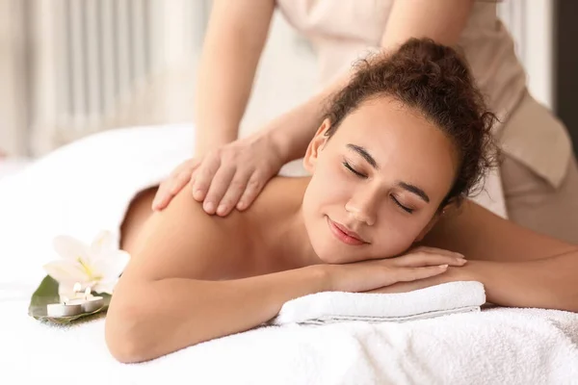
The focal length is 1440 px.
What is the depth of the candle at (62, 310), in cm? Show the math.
Edges: (46, 311), (82, 308)
Actual size: about 4.1 cm
Size in the image = sqrt((82 - 46)^2 + (311 - 308)^2) = 36 px
Distance = focal length * actual size / size in the image = 1440 * 4.1 / 36 = 164.0 cm
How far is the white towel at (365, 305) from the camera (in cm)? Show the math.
Edges: (278, 312), (485, 297)
Actual size: about 22.5 cm
Size in the image = sqrt((485 - 278)^2 + (312 - 297)^2) = 208 px
Distance = focal length * actual size / size in the image = 1440 * 22.5 / 208 = 155.8 cm
